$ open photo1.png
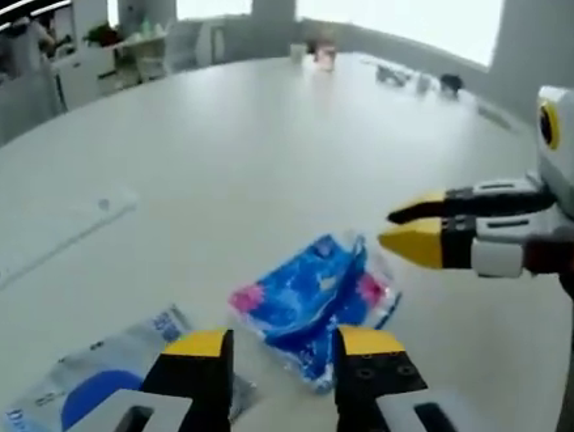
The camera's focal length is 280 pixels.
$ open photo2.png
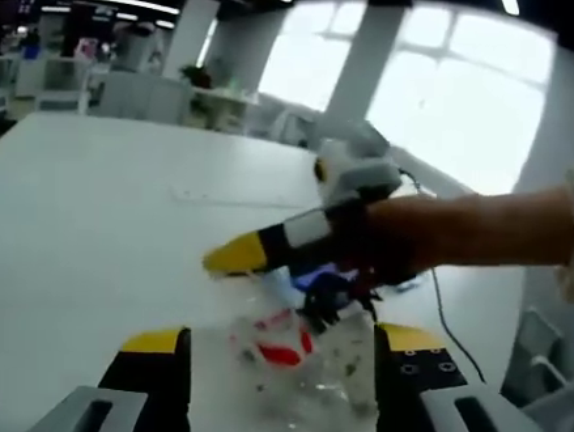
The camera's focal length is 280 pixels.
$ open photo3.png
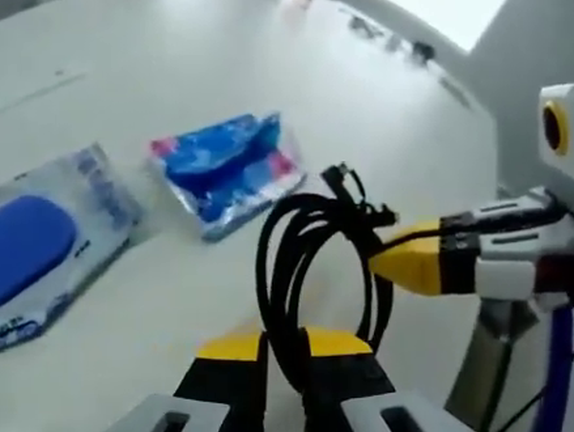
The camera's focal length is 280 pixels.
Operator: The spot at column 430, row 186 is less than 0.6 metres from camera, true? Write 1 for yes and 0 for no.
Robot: 1
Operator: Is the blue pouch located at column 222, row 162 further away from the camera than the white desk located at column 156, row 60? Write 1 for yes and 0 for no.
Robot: 0
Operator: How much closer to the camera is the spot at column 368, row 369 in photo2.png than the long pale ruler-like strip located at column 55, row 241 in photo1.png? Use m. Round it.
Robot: 0.05 metres
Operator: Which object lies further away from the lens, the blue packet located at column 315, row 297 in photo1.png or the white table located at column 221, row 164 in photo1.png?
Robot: the white table
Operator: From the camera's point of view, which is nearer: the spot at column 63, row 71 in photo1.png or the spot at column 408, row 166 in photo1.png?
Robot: the spot at column 408, row 166 in photo1.png
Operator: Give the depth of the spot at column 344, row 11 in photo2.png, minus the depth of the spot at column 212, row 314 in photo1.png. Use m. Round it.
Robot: 2.73 metres
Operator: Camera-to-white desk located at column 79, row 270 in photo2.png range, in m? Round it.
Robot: about 0.24 metres
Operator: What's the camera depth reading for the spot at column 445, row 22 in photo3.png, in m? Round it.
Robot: about 1.38 metres
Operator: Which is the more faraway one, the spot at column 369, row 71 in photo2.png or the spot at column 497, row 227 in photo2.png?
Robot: the spot at column 369, row 71 in photo2.png
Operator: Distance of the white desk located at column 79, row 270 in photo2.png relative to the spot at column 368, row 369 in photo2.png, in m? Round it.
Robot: about 0.32 metres
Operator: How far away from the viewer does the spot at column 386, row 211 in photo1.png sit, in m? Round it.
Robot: about 0.36 metres
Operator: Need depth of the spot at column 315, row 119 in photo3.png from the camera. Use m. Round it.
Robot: about 0.37 metres
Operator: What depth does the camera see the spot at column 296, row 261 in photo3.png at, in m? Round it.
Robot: about 0.14 metres
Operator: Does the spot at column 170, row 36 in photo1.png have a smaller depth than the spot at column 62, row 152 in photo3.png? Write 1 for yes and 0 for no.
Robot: 0
